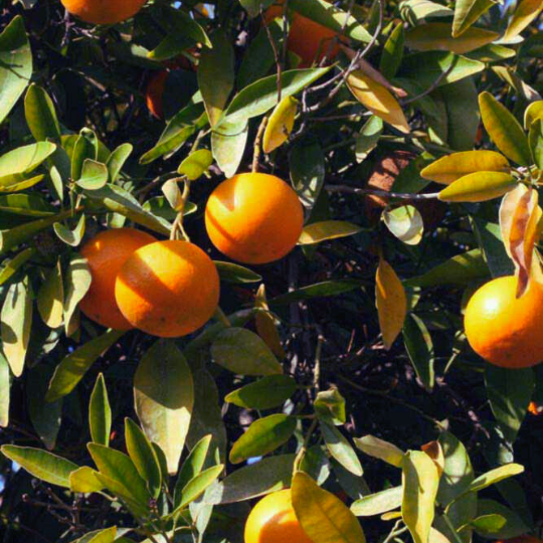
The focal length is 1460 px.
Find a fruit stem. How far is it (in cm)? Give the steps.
Position in the image: (258, 145)
Edges: (252, 172), (264, 117)
Apparent span = √((264 - 252)² + (172 - 117)²) = 56 px
Actual span ≈ 4.0 cm
Distance from the camera = focal length × actual span / apparent span = 1460 × 4.0 / 56 = 104.3 cm
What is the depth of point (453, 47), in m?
1.144
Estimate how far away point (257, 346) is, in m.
1.037
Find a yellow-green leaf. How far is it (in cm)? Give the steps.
Position in the image: (446, 39)
Edges: (405, 37), (497, 38)
Apparent span = √((497 - 405)² + (38 - 37)²) = 92 px
Actual span ≈ 7.2 cm
Distance from the camera = focal length × actual span / apparent span = 1460 × 7.2 / 92 = 114.3 cm
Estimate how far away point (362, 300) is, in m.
1.230
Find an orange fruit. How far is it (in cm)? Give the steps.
Position in the image: (168, 289)
Edges: (115, 295), (218, 283)
Apparent span = √((218 - 115)² + (295 - 283)²) = 104 px
Actual span ≈ 6.9 cm
Distance from the camera = focal length × actual span / apparent span = 1460 × 6.9 / 104 = 96.9 cm
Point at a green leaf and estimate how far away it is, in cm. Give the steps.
Position in the image: (165, 398)
Edges: (160, 340), (171, 474)
Apparent span = √((171 - 160)² + (474 - 340)²) = 134 px
Actual span ≈ 9.5 cm
Distance from the camera = focal length × actual span / apparent span = 1460 × 9.5 / 134 = 103.5 cm
